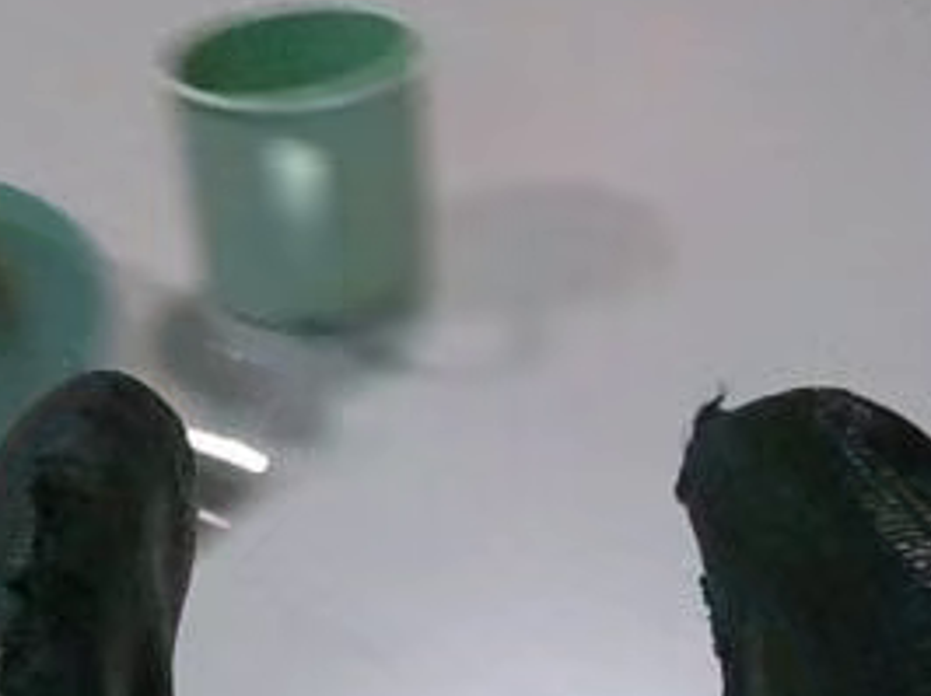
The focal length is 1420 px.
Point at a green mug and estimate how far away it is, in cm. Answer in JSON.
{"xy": [299, 99], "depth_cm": 38.8}
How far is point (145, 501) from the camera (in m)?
0.088
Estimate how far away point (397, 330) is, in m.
0.425
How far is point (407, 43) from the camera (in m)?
0.417
